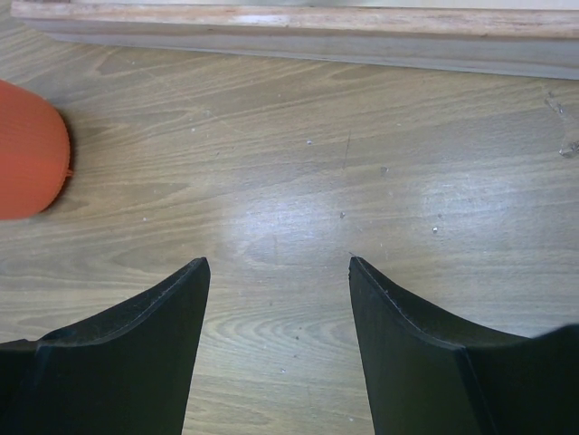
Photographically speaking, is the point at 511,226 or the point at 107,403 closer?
the point at 107,403

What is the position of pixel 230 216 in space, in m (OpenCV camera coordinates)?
(-0.056, -0.003, 0.326)

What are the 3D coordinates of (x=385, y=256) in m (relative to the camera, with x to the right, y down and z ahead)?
(0.073, 0.029, 0.275)

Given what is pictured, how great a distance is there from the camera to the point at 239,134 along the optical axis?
327mm

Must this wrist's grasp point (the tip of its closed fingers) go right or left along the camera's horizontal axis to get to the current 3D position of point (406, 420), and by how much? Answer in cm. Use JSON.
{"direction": "right", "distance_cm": 3.2}

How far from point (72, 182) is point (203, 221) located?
0.18 m

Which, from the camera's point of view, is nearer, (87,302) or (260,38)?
(260,38)

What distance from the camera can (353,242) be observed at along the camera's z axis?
0.28 meters

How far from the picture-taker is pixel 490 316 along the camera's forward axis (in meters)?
0.25

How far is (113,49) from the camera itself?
0.39 m

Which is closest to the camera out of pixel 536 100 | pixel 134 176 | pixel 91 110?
pixel 536 100

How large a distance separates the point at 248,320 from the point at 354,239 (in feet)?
0.39

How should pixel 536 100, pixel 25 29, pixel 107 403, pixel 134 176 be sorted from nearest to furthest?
pixel 107 403, pixel 536 100, pixel 134 176, pixel 25 29

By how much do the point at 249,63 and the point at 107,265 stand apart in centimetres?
25.3

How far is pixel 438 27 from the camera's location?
220mm

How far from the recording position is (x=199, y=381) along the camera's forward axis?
328 millimetres

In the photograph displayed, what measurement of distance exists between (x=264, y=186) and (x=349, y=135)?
0.279ft

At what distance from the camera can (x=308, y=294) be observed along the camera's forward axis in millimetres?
295

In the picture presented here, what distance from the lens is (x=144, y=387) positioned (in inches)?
3.28

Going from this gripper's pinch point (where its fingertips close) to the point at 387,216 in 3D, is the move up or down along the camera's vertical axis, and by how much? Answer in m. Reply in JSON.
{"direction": "up", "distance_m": 0.022}

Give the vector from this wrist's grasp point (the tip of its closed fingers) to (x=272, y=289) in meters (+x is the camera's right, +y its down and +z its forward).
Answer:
(-0.011, 0.041, 0.158)

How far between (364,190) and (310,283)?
0.286 feet

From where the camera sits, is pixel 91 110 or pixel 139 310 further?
pixel 91 110

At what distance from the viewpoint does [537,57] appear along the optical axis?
221mm

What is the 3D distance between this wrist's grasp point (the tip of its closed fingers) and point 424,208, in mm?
161

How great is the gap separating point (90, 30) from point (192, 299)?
36.5 centimetres

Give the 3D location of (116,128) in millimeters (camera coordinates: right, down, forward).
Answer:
(-190, -98, 382)
